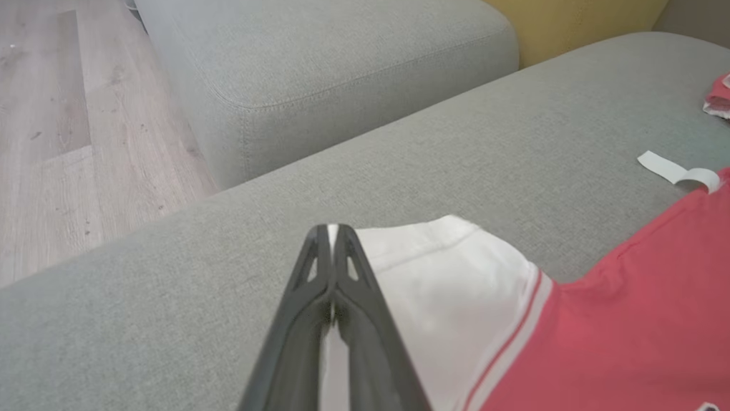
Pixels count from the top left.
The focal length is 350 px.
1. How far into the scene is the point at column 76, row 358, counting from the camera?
199 millimetres
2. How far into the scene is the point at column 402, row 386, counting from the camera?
60 millimetres
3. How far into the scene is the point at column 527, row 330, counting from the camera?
202 millimetres
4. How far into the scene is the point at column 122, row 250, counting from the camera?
269 millimetres
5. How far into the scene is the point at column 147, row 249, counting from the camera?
265 millimetres
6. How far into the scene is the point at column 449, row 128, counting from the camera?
366 millimetres
